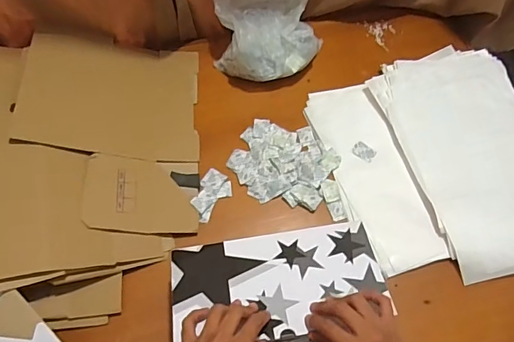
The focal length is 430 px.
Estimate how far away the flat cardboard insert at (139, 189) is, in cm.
73.1
